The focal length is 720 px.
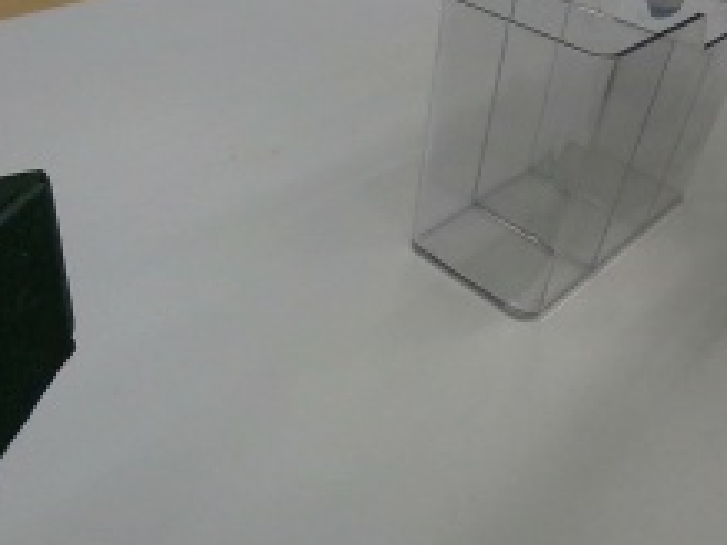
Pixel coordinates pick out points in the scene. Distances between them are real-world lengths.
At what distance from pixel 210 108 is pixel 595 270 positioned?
20.4cm

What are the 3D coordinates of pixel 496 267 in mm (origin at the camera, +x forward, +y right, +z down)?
(260, 48, -2)

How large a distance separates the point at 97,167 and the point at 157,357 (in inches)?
4.67

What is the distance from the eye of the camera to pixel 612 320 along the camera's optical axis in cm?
26.4

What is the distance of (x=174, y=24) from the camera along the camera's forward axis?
0.434 meters

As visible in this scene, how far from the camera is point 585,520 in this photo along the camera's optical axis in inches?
7.97

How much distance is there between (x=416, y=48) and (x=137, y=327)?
26.5cm

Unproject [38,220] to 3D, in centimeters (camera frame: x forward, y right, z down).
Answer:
(7.5, -3.4, -0.5)

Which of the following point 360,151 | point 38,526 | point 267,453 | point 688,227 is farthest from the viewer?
point 360,151

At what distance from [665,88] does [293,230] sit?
147mm

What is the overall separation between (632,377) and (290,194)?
0.512ft

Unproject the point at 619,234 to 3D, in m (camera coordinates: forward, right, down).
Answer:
(0.282, 0.100, -0.015)

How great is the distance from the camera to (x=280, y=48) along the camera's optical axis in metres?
0.419

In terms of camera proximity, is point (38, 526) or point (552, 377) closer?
point (38, 526)

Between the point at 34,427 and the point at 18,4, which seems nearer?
the point at 34,427

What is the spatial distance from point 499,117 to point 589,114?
0.100ft

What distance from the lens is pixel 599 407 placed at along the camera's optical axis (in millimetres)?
233

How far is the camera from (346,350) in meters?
0.246

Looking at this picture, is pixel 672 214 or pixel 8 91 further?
pixel 8 91

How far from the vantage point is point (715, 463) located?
0.219 meters

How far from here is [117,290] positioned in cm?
26.0

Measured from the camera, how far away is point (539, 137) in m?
0.221

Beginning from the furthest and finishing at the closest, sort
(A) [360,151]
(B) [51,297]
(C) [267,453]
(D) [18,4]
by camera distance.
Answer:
1. (D) [18,4]
2. (A) [360,151]
3. (C) [267,453]
4. (B) [51,297]
